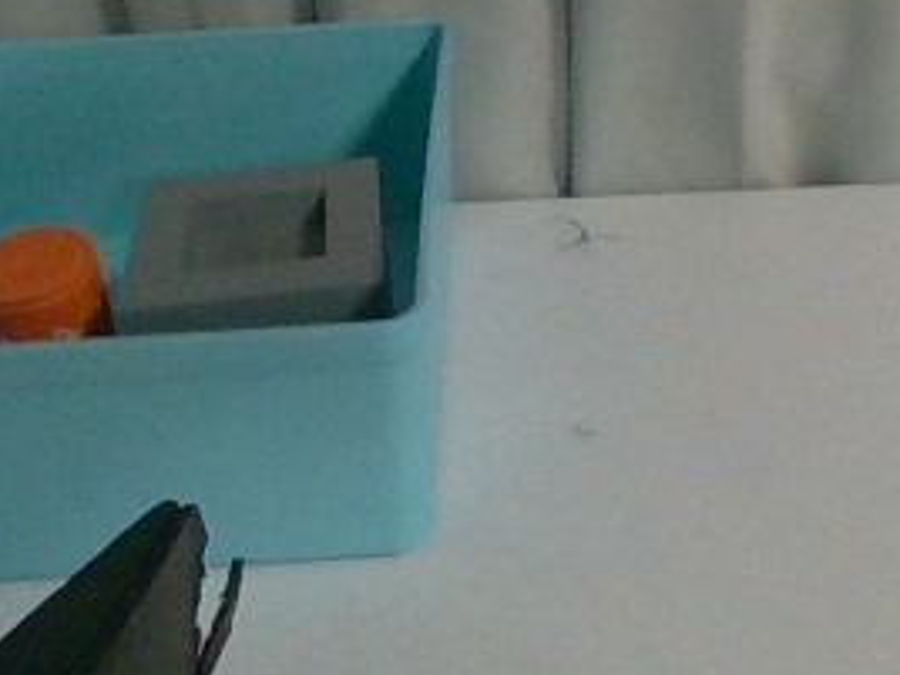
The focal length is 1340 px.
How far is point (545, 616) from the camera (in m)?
0.434
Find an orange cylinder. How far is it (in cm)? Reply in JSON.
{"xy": [31, 283], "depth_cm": 46.0}
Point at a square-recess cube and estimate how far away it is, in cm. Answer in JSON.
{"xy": [250, 246], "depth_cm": 48.5}
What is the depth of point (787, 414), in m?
0.517
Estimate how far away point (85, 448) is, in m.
0.419
